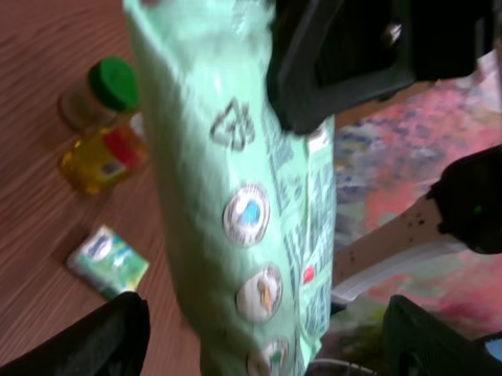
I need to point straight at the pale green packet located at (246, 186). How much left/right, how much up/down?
left 3 millimetres, then up 43 millimetres
